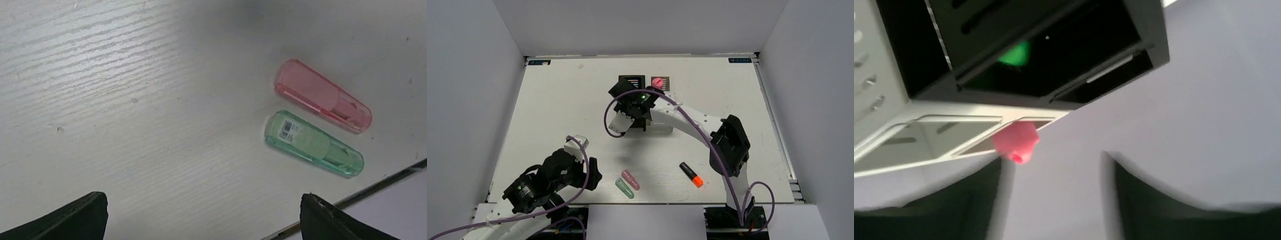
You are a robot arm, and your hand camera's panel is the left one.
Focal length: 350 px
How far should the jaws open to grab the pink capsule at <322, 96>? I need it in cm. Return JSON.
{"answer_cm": 2.7}
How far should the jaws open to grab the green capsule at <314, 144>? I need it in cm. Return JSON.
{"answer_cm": 2.6}
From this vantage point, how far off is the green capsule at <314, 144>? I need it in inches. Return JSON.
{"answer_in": 10.4}
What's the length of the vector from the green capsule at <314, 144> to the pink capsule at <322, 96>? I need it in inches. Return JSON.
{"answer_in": 1.5}
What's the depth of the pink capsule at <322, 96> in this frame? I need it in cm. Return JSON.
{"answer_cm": 26.4}
